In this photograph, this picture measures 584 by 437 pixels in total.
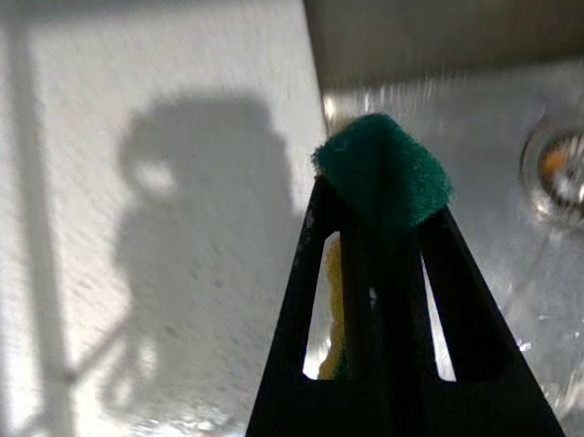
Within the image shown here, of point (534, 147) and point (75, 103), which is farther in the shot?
point (534, 147)

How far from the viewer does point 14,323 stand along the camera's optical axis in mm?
292

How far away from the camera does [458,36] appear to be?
509mm

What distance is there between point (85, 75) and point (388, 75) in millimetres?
311

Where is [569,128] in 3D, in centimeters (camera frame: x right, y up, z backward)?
(27.2, 8.8, -61.0)

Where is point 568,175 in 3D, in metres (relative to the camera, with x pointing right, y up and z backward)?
(0.268, 0.042, -0.604)

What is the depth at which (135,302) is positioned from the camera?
13.08 inches

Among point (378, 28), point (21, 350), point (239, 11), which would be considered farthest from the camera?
point (378, 28)

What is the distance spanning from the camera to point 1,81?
0.323 metres

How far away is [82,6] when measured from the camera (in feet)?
1.132

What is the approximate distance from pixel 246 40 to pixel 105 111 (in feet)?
0.283

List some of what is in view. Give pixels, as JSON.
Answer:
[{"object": "sponge", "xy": [384, 172]}]

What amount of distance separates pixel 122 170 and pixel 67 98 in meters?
0.047

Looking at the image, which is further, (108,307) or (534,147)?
(534,147)

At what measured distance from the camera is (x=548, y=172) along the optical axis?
604 mm

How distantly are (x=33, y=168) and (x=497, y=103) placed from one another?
17.45 inches

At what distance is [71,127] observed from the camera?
1.107 ft

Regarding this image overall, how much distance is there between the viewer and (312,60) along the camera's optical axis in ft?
1.179
